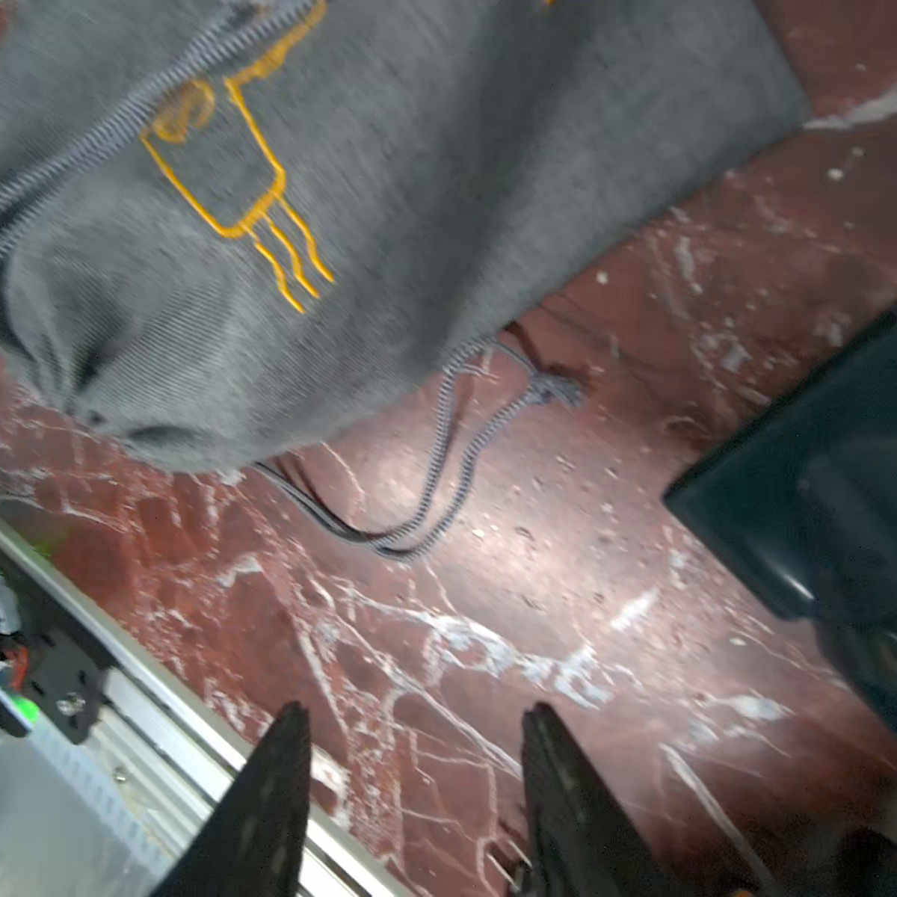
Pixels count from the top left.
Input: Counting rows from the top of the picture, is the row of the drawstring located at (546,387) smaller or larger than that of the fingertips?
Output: smaller
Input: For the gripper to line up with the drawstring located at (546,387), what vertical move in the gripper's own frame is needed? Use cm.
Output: 2.8 up
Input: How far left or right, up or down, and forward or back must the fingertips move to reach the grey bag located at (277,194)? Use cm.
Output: 3.1 left, 8.4 up, 6.1 forward
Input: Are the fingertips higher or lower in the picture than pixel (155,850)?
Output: higher
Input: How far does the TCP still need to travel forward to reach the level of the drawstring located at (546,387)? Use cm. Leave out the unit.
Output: 9.5
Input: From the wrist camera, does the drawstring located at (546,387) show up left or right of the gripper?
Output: right
